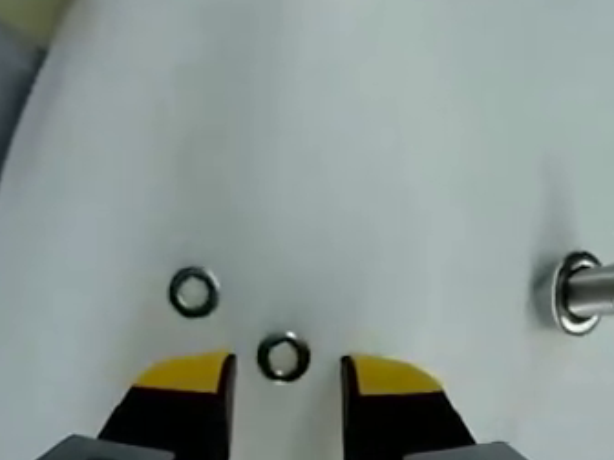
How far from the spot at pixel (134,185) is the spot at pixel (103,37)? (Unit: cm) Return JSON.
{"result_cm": 8.5}

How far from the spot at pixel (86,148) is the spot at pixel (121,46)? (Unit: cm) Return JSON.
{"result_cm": 5.5}

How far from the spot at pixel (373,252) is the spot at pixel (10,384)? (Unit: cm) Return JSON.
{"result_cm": 16.8}

